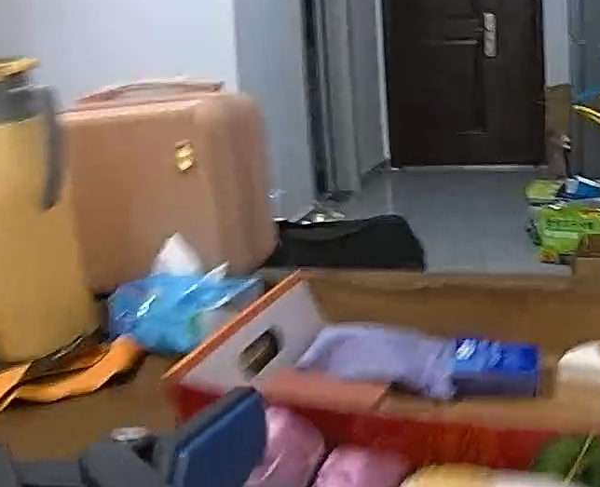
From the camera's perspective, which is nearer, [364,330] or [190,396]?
[190,396]

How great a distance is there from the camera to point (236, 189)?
2.576 feet

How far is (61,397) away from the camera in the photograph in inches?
24.35

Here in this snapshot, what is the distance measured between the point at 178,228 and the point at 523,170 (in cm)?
414.2

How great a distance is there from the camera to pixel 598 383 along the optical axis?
1.689ft

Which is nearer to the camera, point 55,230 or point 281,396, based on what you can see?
point 281,396

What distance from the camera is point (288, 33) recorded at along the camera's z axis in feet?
11.468

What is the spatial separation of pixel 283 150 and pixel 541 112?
6.867 ft

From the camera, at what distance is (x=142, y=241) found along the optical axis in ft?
2.643

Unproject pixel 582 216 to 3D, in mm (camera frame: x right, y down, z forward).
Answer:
(1182, -114, 2743)

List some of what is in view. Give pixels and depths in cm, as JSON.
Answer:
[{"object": "orange box", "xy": [420, 424], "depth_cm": 40.3}]

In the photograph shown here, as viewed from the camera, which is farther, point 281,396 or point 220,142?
point 220,142

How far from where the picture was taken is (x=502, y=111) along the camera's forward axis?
4.661 meters

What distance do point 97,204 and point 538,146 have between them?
4321mm

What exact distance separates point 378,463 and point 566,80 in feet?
14.884

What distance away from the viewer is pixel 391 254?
1.424 metres

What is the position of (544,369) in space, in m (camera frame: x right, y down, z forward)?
(0.205, 0.108, 0.556)

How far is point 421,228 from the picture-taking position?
11.894ft
